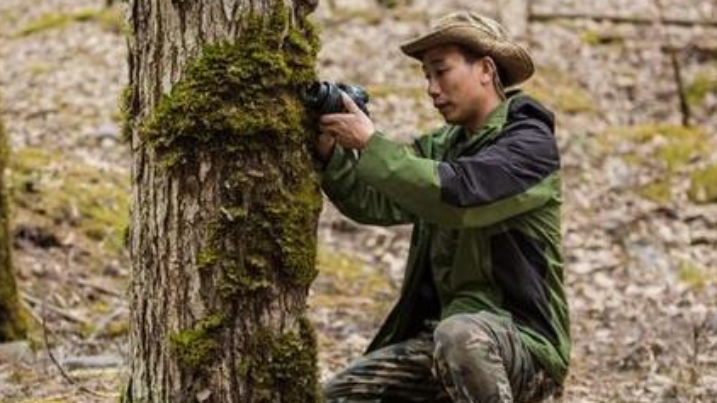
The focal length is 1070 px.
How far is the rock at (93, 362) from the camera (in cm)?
574.6
